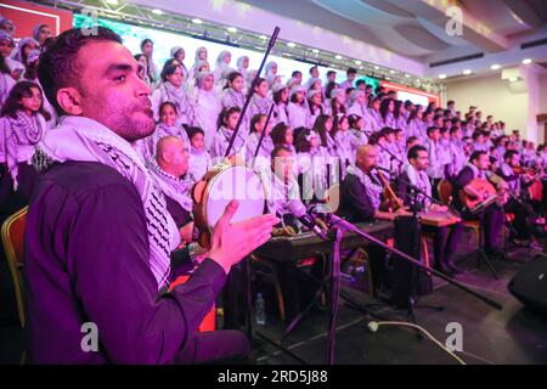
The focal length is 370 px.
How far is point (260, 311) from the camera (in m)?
3.400
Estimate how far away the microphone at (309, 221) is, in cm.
162.2
